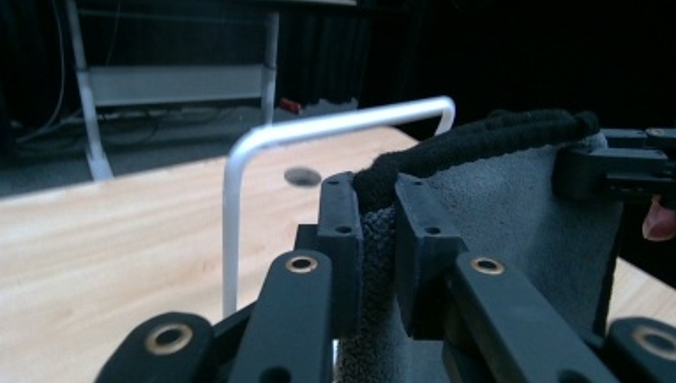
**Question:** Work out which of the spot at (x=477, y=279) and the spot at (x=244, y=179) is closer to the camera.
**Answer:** The spot at (x=477, y=279).

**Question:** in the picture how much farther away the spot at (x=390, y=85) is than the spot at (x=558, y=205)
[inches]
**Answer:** 52.1 inches.

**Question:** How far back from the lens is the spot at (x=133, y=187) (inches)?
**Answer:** 16.8 inches.

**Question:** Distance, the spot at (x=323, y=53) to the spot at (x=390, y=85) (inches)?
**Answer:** 39.5 inches.

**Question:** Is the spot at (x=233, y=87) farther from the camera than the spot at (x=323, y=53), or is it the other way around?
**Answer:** The spot at (x=323, y=53).

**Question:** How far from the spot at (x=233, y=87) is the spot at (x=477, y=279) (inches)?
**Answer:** 70.6 inches.

